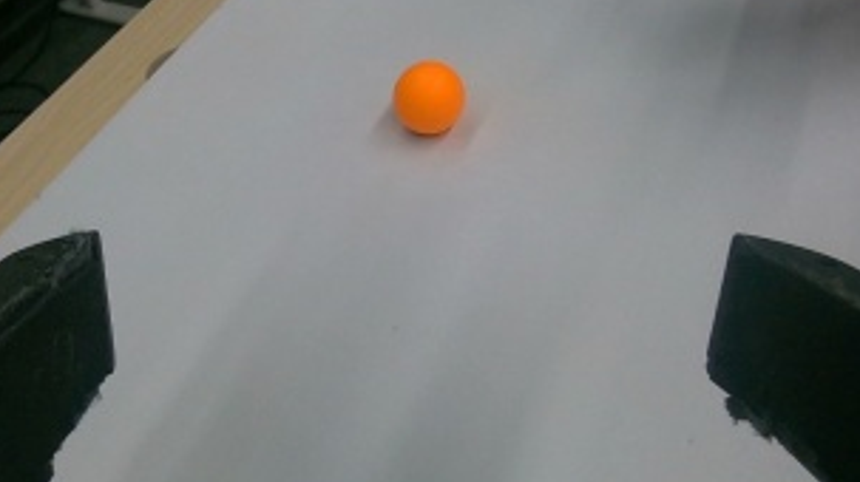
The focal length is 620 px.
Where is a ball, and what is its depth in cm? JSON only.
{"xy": [430, 97], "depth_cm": 33.3}
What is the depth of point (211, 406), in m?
0.284
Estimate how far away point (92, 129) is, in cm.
45.9
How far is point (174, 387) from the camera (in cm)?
29.4
